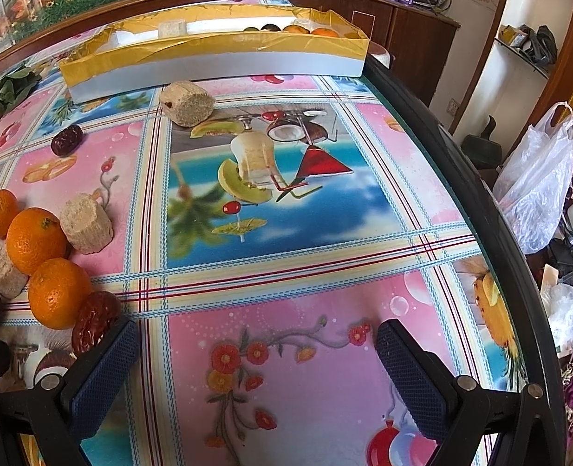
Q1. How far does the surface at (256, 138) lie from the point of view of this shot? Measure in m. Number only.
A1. 0.180

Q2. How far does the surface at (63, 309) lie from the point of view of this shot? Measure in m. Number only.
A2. 0.087

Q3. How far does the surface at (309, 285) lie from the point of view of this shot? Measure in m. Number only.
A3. 0.127

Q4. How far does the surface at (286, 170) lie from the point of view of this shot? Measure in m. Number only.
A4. 0.165

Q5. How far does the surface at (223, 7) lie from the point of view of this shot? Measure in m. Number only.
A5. 0.298

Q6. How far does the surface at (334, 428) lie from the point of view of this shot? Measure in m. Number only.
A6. 0.092

